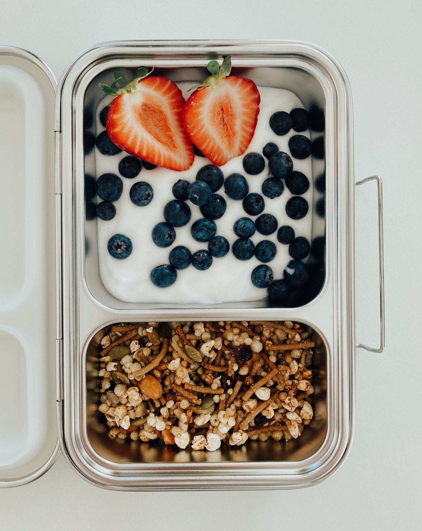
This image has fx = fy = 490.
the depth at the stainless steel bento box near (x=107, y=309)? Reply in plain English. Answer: The distance from the camera to the stainless steel bento box near (x=107, y=309) comes out to 22.6 centimeters.
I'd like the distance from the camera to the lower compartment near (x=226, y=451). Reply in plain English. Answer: The z-distance from the camera to the lower compartment near (x=226, y=451) is 23.9 centimeters.
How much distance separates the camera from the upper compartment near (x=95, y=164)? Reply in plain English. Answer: The z-distance from the camera to the upper compartment near (x=95, y=164) is 23.8 centimeters.
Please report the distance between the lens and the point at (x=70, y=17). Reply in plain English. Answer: The distance from the camera to the point at (x=70, y=17) is 25.3 centimeters.
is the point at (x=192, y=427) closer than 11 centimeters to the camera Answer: No.
